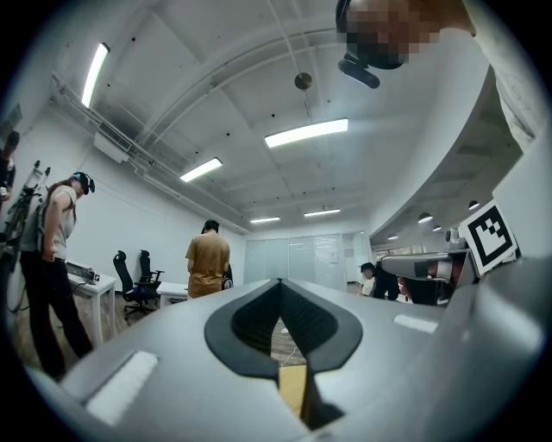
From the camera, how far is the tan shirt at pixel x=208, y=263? ~1119 millimeters.
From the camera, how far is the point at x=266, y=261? ~4722 millimeters.
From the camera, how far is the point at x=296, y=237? ~4614 millimeters.
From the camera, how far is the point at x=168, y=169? ~2169 millimeters.
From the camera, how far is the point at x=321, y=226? ~4434 millimeters.
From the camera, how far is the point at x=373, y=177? ~3048 millimeters.
